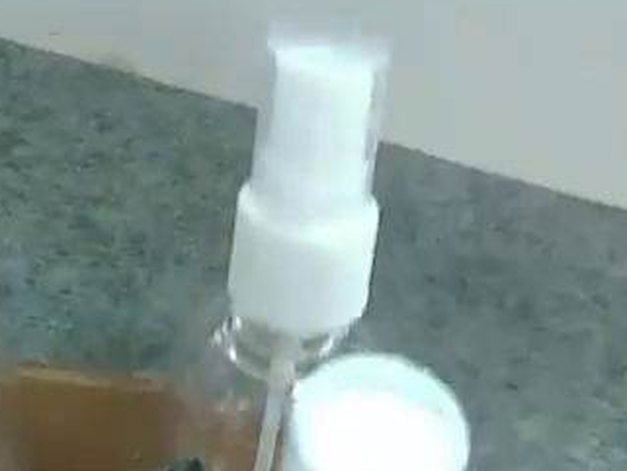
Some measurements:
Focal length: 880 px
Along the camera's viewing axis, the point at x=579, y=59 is 0.328 metres out.
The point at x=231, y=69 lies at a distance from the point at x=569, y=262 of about 0.155 metres.
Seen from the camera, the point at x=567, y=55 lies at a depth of 0.328 metres.
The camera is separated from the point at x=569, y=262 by 0.326 metres.
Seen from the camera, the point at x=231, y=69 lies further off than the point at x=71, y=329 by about 0.095 metres.
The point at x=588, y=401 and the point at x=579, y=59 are 0.125 metres apart.
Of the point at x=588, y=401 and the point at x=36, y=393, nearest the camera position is the point at x=36, y=393.
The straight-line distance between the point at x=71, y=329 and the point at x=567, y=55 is 0.199 metres.
